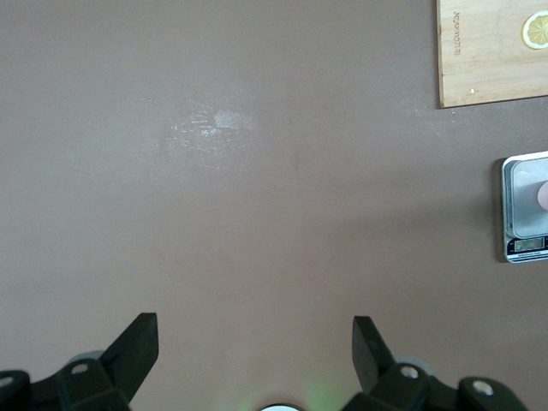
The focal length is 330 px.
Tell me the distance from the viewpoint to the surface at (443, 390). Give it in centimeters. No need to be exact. 10
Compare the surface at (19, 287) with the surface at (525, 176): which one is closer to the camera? surface at (525, 176)
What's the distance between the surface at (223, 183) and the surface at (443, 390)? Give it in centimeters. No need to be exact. 56
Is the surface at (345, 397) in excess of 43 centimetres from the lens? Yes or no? Yes
